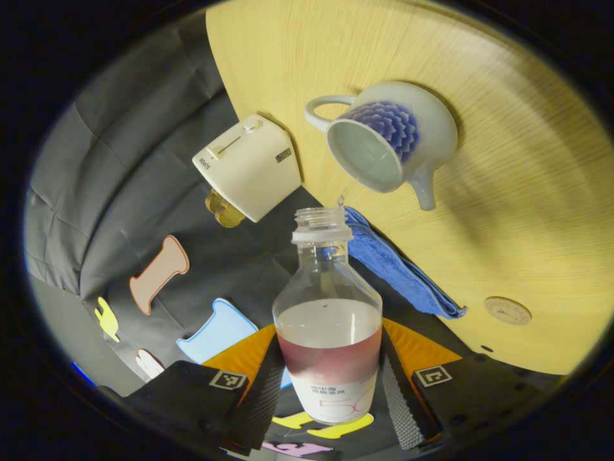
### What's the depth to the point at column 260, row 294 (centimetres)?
47.4 cm

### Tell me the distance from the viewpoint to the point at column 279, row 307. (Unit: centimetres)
10.6 cm

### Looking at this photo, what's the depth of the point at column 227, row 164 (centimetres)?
31.7 cm

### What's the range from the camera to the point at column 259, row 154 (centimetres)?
33.1 cm

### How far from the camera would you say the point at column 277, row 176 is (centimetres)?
38.1 cm

